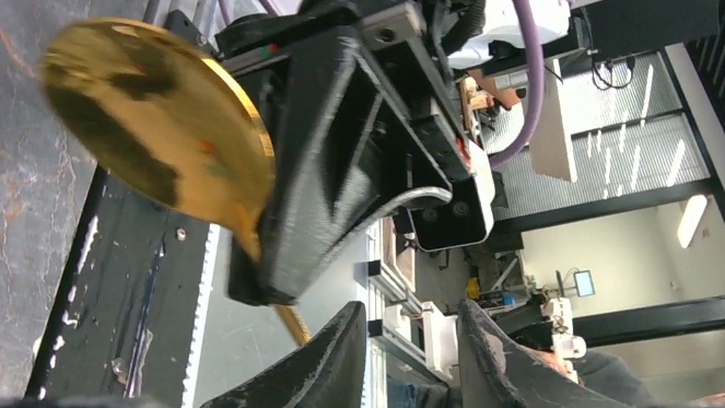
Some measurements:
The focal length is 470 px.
Query: to reach the gold spoon at (148, 101) do the jaws go right? True or false?
Result: false
Query: How far should I advance the hand so its fingertips are level with the gold spoon at (148, 101)? Answer in millimetres. Write numbers in words.
Result: eleven millimetres
